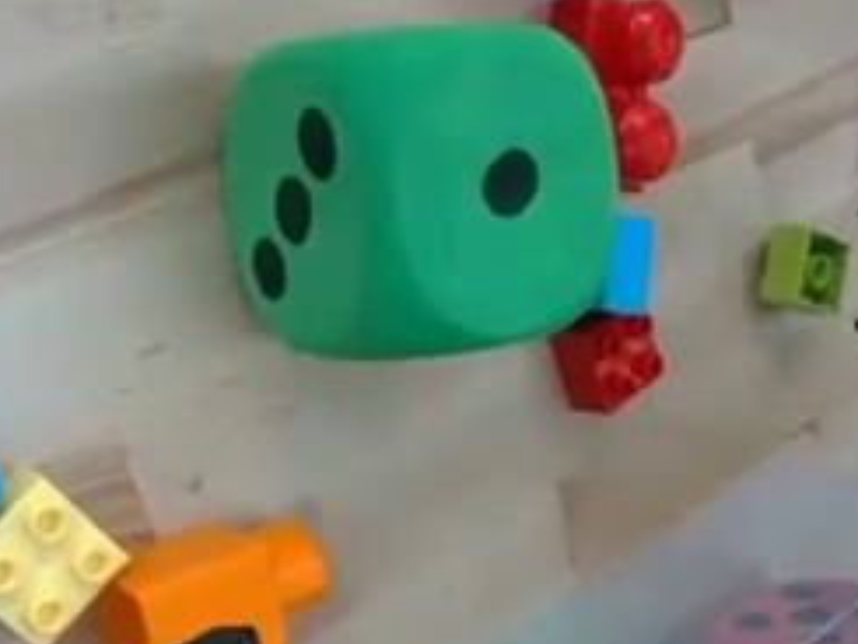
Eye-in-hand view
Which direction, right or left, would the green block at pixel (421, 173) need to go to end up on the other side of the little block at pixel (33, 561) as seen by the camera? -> Left.
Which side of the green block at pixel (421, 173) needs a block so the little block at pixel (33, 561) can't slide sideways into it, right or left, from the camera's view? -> Left.
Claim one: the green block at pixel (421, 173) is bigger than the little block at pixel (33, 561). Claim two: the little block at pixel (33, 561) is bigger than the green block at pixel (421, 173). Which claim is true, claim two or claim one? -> Claim one.
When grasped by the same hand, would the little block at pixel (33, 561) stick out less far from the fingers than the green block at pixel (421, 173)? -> Yes.
